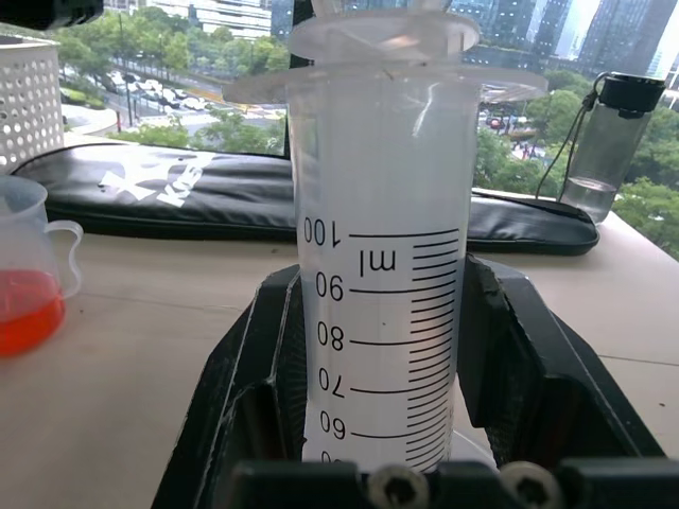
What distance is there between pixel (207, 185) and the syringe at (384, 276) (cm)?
41.0
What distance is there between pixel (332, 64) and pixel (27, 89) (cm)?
47.0
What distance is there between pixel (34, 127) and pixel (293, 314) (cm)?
47.4
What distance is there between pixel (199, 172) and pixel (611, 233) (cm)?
55.8
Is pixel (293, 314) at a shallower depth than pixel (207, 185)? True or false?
true
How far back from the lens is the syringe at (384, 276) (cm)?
7.9
